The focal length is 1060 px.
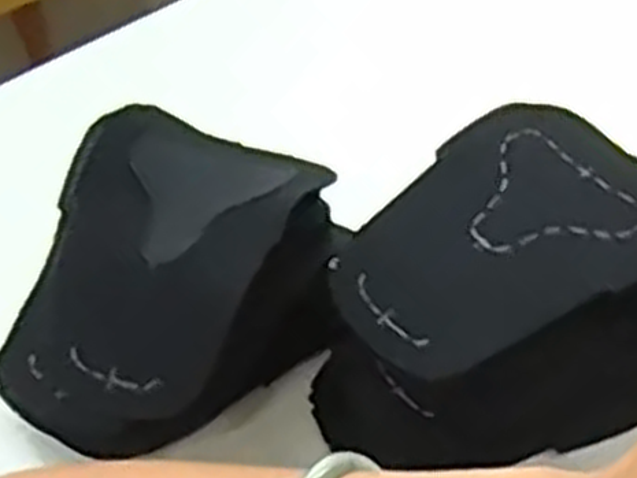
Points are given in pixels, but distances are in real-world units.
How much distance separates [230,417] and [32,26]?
0.41m

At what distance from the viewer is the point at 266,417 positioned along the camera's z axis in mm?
451

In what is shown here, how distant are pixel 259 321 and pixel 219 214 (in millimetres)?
46

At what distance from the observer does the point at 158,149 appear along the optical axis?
0.44m

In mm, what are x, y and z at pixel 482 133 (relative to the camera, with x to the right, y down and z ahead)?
(69, -44, 441)

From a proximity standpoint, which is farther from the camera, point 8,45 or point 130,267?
point 8,45

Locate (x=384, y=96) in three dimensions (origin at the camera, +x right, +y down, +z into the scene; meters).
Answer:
(0.057, -0.122, 0.911)

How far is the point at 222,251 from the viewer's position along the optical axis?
41.2 centimetres

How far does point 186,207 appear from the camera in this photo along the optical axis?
424mm

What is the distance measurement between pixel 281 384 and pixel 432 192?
10.7 centimetres

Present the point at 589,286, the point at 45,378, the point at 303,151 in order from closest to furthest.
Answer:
the point at 589,286 → the point at 45,378 → the point at 303,151

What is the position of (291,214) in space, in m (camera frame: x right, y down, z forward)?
(-0.011, -0.010, 0.416)

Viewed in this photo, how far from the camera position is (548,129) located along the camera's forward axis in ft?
1.46

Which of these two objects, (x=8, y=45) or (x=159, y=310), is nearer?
(x=159, y=310)

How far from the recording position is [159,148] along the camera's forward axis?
442mm

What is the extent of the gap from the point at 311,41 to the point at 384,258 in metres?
0.46

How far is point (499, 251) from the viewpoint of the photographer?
40.2 cm

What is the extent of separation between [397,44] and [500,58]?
10.0 cm

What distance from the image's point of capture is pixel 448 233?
0.41 m

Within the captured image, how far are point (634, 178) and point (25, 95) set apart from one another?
0.37 metres

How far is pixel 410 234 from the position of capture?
416mm

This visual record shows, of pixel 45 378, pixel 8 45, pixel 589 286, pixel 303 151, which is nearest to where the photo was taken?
pixel 589 286
